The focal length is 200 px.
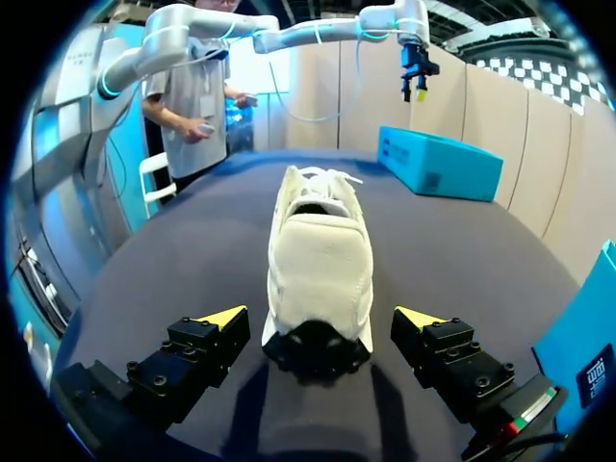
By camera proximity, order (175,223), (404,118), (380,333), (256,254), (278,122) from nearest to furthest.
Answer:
(380,333), (256,254), (175,223), (404,118), (278,122)

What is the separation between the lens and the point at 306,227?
3.45 inches

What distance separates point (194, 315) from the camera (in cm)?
17.0

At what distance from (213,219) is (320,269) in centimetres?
32.0

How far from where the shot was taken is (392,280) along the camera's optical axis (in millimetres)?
221

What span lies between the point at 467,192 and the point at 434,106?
167.5 cm

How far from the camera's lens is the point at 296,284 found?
0.093 m

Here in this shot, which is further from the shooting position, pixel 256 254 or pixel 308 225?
pixel 256 254

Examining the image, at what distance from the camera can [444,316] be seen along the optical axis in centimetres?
17.3

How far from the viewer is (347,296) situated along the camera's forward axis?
9.5cm

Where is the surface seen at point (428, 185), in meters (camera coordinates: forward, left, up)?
(0.429, -0.257, 0.124)

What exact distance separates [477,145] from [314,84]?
1.861 meters

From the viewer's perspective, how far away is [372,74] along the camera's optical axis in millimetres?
1366

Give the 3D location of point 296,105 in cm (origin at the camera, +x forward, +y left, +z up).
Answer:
(166.8, 24.3, 127.8)

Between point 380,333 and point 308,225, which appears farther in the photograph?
point 380,333

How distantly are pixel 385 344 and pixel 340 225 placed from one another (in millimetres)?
129

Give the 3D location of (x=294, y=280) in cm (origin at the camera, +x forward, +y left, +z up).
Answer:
(9.3, 1.3, -2.1)

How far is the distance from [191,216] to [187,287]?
0.212 m

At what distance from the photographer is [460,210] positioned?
0.386m

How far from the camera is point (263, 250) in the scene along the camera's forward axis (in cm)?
26.6

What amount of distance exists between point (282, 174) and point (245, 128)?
5.843 feet

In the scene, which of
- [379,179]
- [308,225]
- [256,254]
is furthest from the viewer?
[379,179]

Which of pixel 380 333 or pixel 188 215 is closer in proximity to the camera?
pixel 380 333
